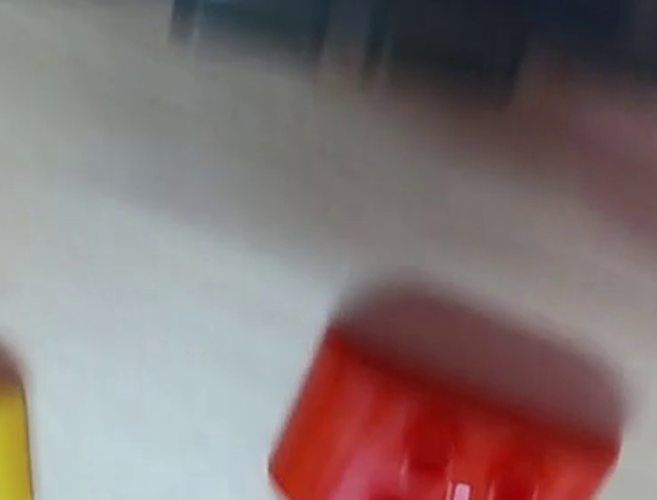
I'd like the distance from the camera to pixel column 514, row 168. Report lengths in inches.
I'd say 5.1in.
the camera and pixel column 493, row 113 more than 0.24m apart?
No.
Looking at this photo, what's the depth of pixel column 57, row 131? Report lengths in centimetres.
13.6cm, roughly.
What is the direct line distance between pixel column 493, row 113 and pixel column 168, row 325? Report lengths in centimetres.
roughly 7.3cm
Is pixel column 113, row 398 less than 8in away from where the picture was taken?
Yes.
